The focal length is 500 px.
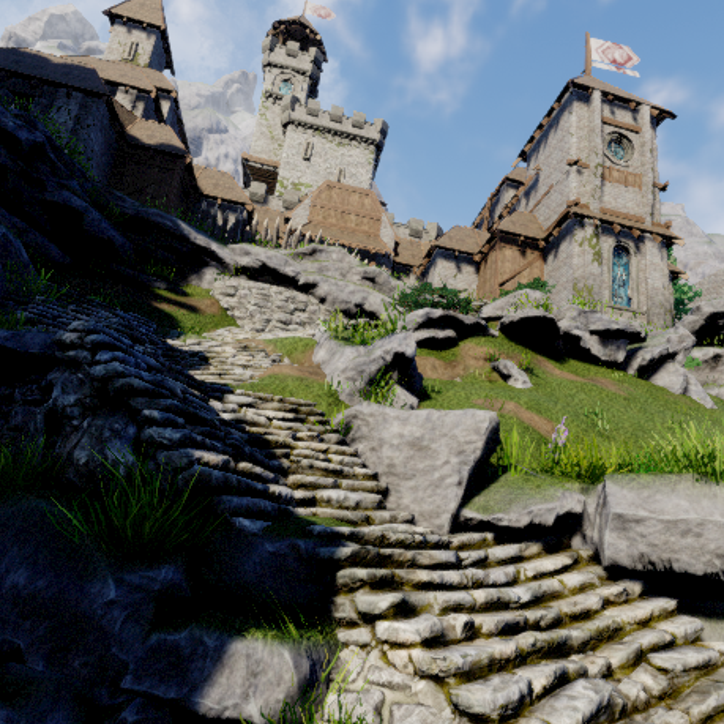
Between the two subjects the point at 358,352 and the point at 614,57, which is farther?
the point at 614,57

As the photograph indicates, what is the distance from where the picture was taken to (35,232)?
15.5m

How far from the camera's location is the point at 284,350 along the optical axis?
1213 centimetres

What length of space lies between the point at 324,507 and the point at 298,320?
14.6 meters

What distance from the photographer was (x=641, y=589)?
561 centimetres

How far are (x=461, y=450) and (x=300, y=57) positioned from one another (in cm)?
6790

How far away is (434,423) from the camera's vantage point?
24.1ft

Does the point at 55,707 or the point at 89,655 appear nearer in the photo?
the point at 89,655

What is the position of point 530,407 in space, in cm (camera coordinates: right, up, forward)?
(392, -106, 1132)

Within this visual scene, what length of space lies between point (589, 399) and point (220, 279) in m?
14.0

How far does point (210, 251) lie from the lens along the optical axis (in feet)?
66.1

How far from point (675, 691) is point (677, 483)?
7.75ft

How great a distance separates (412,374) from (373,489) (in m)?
4.19

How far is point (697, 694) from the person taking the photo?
410cm

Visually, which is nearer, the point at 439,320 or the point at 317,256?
the point at 439,320

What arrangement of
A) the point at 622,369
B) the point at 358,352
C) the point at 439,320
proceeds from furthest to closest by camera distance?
the point at 622,369, the point at 439,320, the point at 358,352

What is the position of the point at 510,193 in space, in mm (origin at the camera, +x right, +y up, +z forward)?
(11461, 12843, 38384)

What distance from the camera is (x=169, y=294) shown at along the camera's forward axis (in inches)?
742

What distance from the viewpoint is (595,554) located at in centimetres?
617

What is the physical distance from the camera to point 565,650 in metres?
4.41

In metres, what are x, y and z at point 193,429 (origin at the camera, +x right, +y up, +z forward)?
(-1.86, -0.77, 5.79)

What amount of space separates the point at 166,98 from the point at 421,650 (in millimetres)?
39812

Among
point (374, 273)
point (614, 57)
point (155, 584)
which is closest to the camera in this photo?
point (155, 584)
